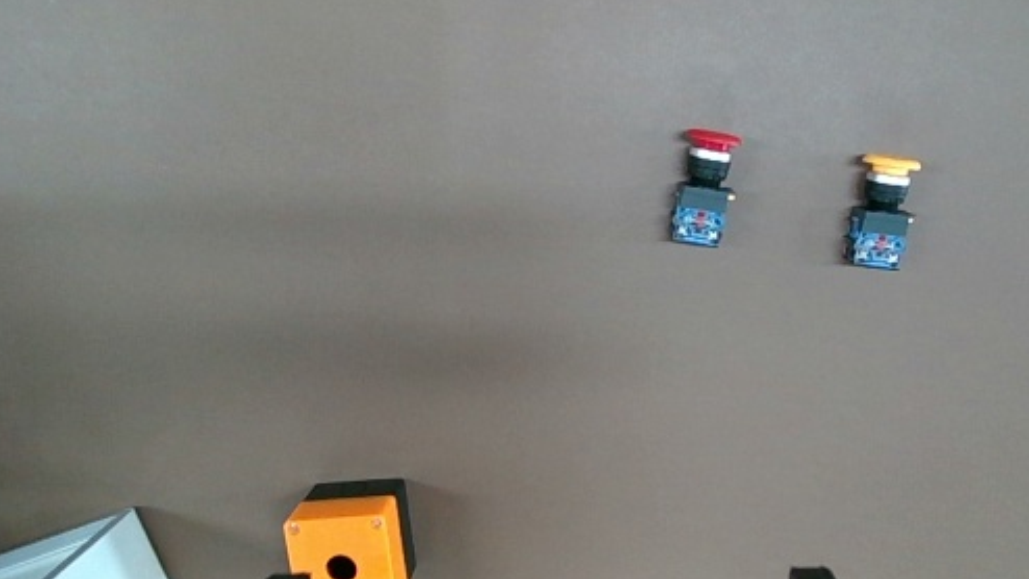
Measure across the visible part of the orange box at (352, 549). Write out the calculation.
True size ≈ 8.6 cm
Edges: (287, 554), (412, 545)
Apparent size = √((412 - 287)² + (554 - 545)²) = 125 px
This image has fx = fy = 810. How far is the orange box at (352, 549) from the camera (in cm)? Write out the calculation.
Distance = focal length × true size / apparent size = 810 × 8.6 / 125 = 55.7 cm
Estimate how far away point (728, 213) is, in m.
0.579
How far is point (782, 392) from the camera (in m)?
0.606
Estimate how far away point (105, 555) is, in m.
0.565
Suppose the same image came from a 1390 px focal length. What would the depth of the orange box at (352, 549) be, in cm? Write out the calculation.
Distance = focal length × true size / apparent size = 1390 × 8.6 / 125 = 95.6 cm
